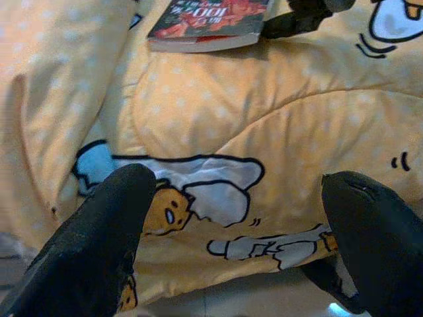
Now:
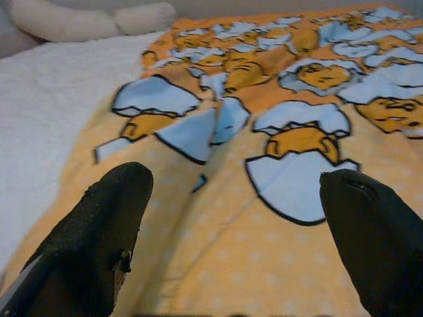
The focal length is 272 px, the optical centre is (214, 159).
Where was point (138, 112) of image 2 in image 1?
out of view
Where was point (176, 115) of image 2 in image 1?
out of view
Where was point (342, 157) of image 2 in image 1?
out of view
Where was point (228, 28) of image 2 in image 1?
out of view
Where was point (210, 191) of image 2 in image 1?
[146, 23]
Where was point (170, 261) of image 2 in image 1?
[124, 74]
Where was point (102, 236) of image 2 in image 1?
on the gripper
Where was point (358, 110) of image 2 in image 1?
out of view
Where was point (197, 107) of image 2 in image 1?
out of view
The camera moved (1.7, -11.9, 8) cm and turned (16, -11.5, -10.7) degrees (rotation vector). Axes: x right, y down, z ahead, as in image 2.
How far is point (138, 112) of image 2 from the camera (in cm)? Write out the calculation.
Same point in image 1: out of view, so can't triangulate
Depth ≈ 39.8 cm
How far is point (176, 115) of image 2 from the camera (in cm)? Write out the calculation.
Same point in image 1: out of view, so can't triangulate
Depth ≈ 41.1 cm
